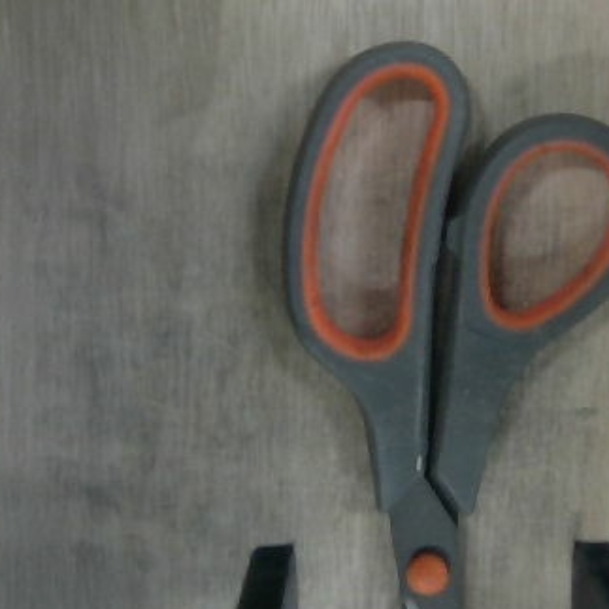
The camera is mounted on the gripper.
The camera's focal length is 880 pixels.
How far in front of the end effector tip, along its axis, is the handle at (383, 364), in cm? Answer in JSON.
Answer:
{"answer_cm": 3.8}
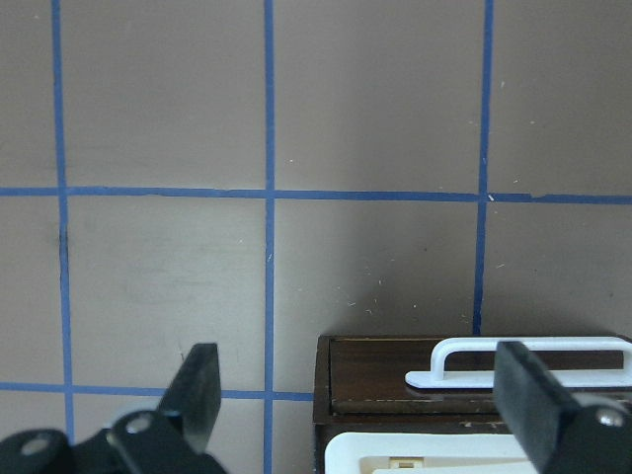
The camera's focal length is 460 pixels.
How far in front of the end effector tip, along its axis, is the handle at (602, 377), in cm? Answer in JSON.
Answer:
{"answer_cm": 20.6}
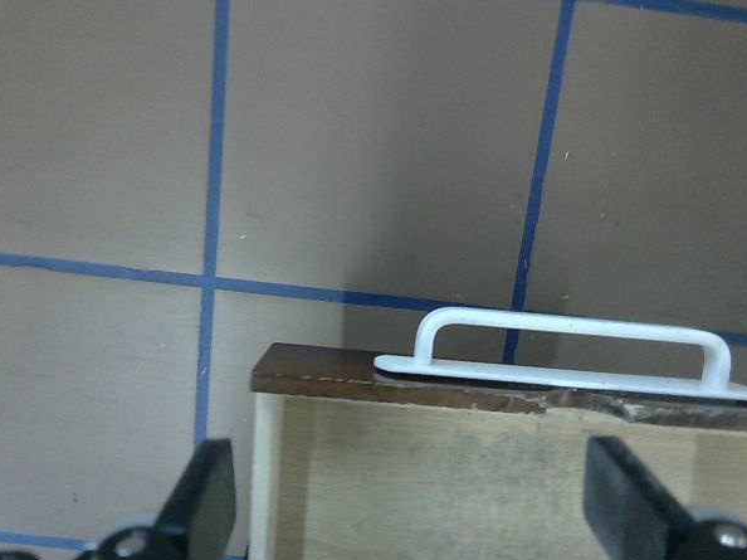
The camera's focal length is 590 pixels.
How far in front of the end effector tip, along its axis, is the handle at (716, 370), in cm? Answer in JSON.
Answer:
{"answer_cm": 15.0}
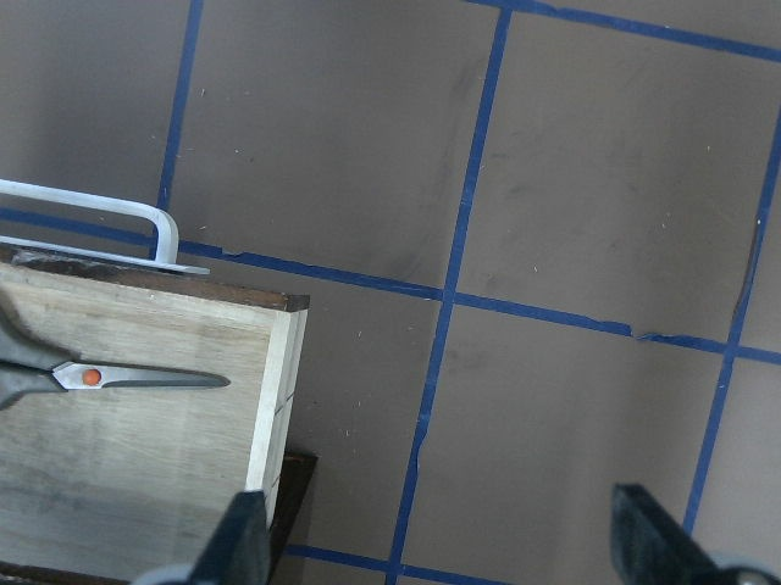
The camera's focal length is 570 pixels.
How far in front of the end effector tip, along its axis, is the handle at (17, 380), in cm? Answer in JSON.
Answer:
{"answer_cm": 17.8}
